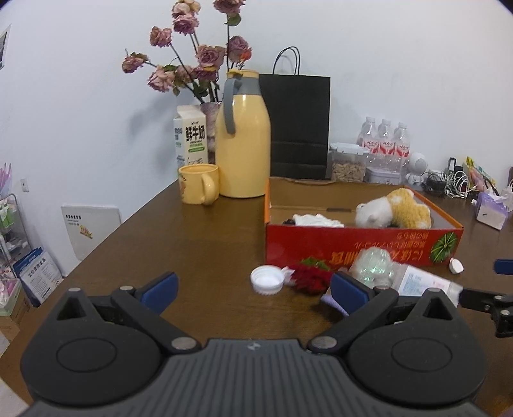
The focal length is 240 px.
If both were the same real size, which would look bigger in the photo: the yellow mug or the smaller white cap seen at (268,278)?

The smaller white cap

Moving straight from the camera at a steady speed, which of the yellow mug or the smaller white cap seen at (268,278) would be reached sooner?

The smaller white cap

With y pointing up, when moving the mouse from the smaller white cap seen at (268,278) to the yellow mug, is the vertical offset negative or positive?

Positive

